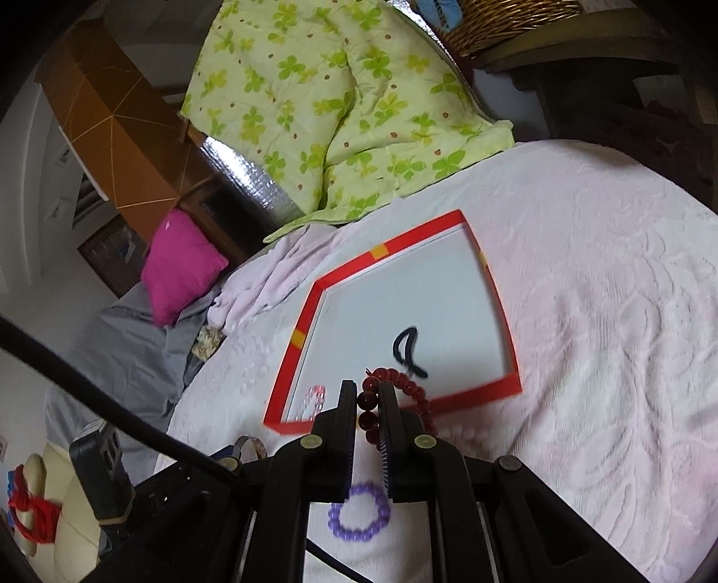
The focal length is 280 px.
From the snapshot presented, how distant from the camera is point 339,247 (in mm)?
638

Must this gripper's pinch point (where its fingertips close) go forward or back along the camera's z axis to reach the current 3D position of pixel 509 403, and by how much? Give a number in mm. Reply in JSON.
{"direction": "forward", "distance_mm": 50}

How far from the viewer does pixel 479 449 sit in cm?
16.8

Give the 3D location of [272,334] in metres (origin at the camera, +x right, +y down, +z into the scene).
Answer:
(-0.172, 0.034, 0.500)

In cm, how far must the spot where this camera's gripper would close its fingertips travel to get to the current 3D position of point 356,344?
19.7

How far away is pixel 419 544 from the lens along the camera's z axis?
14.1cm

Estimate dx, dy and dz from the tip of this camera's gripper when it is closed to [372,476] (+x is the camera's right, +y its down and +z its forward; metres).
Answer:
(0.006, 0.098, 0.074)

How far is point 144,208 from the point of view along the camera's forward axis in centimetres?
84.7

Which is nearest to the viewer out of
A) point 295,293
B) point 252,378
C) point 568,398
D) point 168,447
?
point 168,447

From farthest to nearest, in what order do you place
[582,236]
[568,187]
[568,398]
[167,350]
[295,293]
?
[167,350] → [295,293] → [568,187] → [582,236] → [568,398]

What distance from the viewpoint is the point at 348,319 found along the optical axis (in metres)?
0.371

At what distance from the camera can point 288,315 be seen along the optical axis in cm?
52.2

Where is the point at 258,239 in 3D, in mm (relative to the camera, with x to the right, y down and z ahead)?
(-461, -338, 1115)

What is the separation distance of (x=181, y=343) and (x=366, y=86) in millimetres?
1008

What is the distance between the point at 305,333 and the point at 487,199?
14.19 inches

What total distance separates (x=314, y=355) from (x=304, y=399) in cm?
7.1

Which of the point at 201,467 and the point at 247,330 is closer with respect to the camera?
the point at 201,467

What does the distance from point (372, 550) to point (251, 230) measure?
1.201 m

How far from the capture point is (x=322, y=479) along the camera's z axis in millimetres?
69

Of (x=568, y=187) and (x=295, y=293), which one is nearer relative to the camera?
(x=568, y=187)

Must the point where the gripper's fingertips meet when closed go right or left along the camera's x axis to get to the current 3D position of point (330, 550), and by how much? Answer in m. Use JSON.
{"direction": "left", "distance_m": 0.030}

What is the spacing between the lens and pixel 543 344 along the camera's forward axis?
0.194 meters

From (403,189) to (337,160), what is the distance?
0.321 metres

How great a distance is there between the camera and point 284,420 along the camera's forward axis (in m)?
0.304

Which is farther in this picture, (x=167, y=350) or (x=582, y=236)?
(x=167, y=350)

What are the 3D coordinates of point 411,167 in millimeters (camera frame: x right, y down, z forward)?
(132, -408, 673)

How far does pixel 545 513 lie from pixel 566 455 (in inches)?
4.83
